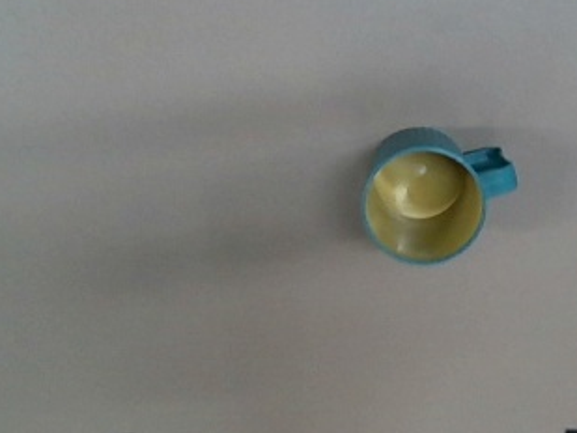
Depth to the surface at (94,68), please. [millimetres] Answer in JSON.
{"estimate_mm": 580}
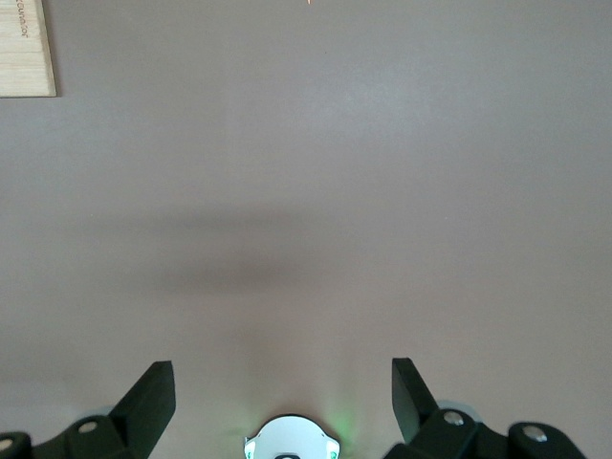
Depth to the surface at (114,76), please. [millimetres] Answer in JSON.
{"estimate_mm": 598}
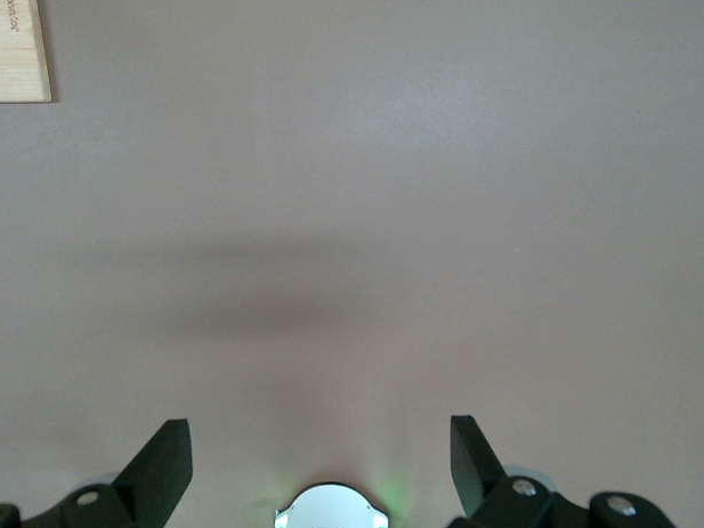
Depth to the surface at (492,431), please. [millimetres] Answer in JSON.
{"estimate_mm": 702}
